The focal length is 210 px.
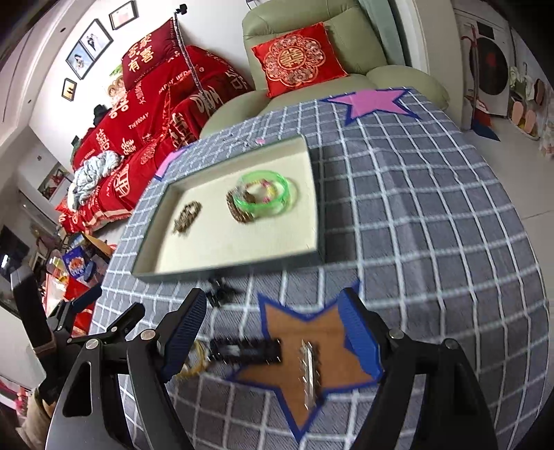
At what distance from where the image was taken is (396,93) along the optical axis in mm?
345

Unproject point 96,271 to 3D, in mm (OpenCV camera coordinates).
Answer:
(-698, 141, 629)

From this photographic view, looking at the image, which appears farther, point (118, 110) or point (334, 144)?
point (118, 110)

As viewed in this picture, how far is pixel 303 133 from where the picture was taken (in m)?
0.365

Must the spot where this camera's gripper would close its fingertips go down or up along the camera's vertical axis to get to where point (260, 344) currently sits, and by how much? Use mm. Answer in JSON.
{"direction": "down", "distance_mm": 68}

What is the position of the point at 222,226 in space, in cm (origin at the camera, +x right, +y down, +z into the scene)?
(-7.0, -1.5, 30.1)

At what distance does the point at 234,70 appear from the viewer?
50.58 inches

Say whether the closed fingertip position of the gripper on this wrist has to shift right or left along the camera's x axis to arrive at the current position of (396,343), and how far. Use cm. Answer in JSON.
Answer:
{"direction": "right", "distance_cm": 4.8}

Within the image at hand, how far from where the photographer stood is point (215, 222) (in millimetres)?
312

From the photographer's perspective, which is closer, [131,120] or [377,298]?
[377,298]

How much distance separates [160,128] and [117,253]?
1474 mm

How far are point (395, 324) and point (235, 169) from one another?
0.338 metres

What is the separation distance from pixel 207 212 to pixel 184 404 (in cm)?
28.4

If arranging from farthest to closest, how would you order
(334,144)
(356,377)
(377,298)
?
(334,144)
(377,298)
(356,377)

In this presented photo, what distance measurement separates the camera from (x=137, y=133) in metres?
1.488

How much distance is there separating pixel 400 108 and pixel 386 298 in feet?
1.247

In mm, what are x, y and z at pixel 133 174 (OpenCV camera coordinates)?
(-947, -429, 1202)

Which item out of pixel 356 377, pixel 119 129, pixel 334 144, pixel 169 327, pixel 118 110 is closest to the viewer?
pixel 169 327

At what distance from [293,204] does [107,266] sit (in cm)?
86.7

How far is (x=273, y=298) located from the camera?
0.214m

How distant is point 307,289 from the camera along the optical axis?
0.205 m

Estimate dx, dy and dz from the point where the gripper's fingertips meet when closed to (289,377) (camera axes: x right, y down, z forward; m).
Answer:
(0.015, 0.091, 0.033)

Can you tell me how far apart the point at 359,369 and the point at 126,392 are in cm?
33.1

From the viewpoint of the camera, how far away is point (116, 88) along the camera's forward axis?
1.249 meters

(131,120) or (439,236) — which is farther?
(131,120)

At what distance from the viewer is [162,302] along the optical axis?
0.269m

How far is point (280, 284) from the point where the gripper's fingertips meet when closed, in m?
0.092
